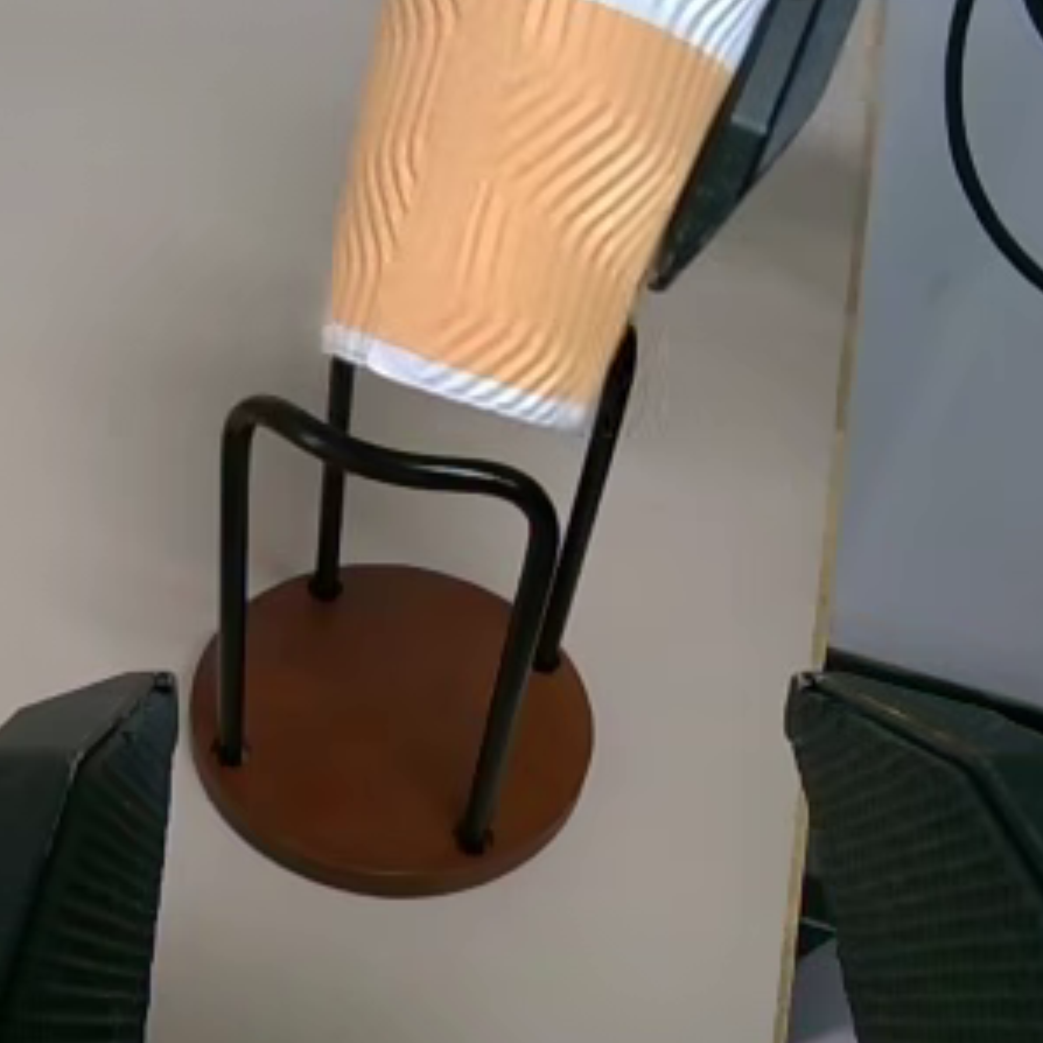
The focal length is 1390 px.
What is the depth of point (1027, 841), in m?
0.072
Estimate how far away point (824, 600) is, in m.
0.411
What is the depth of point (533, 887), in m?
0.341
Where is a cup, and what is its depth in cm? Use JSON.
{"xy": [568, 8], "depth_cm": 22.9}
